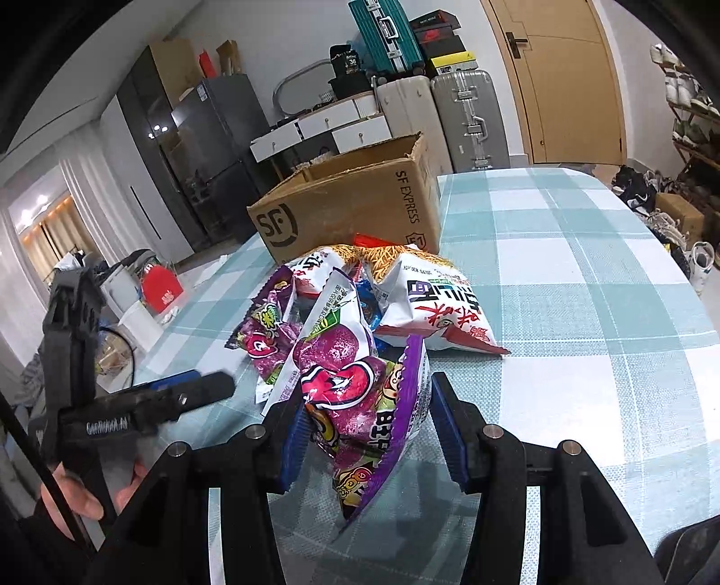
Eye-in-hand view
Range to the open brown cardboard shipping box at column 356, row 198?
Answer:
25.8cm.
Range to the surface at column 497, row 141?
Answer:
129.1cm.
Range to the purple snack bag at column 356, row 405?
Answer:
10.4cm.
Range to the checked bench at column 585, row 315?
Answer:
16.7cm.
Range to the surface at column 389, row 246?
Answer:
19.3cm.
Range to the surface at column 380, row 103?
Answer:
128.8cm.
